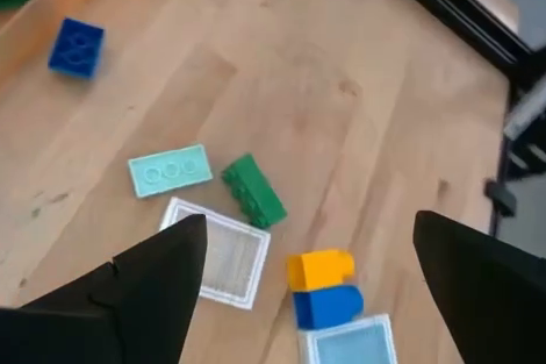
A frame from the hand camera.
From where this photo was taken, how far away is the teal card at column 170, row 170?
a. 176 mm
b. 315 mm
b
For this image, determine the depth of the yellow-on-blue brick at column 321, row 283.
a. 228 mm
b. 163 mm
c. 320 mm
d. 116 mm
c
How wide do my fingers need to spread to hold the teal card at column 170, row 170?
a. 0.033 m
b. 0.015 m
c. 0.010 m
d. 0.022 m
a
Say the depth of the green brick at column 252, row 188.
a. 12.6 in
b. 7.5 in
a
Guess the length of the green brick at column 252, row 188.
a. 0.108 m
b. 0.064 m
b
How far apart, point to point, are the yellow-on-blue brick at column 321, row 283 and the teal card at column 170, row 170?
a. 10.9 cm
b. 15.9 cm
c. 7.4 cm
b
